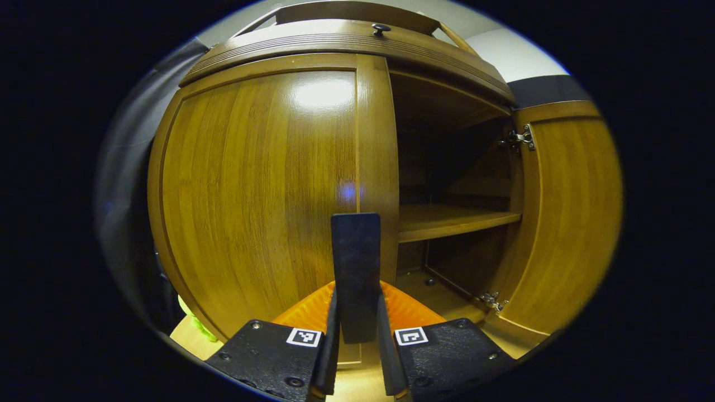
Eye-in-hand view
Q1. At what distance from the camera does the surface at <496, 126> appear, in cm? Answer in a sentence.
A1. Relative to the camera, the surface at <496, 126> sits at a depth of 23.0 cm.

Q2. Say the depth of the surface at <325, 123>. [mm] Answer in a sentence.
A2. The z-distance from the camera to the surface at <325, 123> is 131 mm.

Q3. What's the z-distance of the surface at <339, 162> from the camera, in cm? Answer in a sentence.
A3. The depth of the surface at <339, 162> is 13.7 cm.

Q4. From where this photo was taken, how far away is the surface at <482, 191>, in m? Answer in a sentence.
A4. The z-distance from the camera to the surface at <482, 191> is 0.306 m.

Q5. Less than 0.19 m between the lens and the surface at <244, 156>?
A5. Yes.

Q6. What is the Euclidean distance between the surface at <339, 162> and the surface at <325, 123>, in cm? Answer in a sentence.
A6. The Euclidean distance from the surface at <339, 162> to the surface at <325, 123> measures 3.9 cm.

